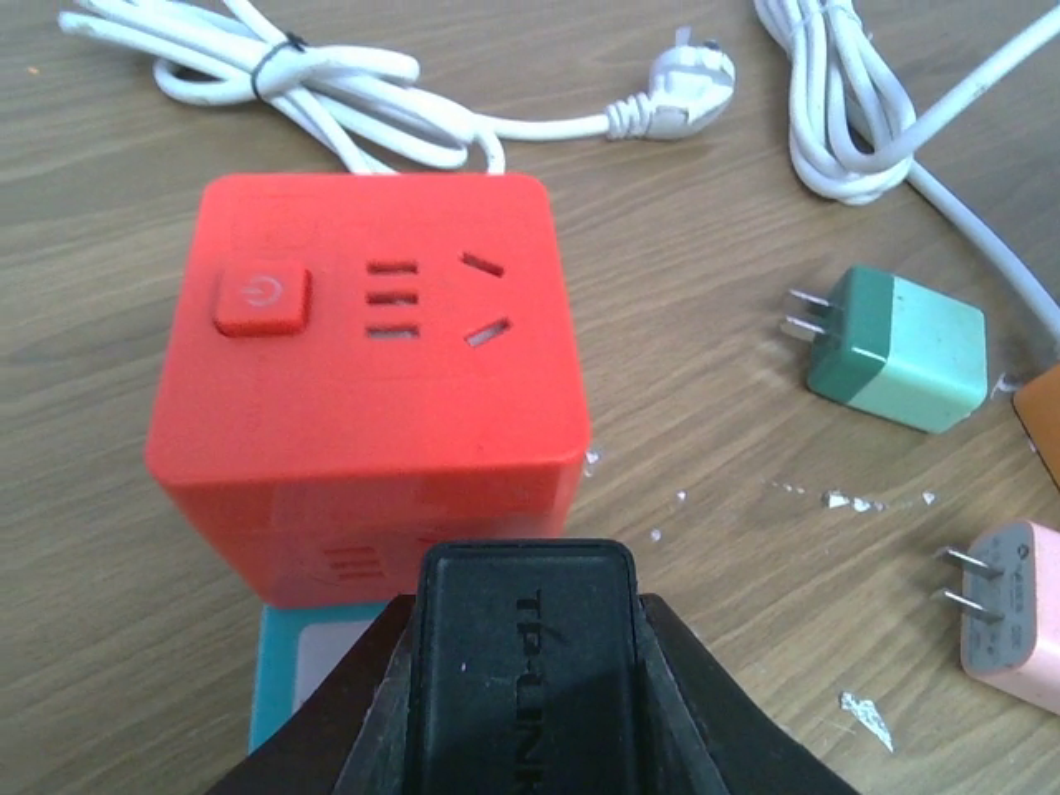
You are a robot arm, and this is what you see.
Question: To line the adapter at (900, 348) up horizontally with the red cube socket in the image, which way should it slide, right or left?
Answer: Left

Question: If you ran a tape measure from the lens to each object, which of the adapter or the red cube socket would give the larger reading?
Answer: The adapter

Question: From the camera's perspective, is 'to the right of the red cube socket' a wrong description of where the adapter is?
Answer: No

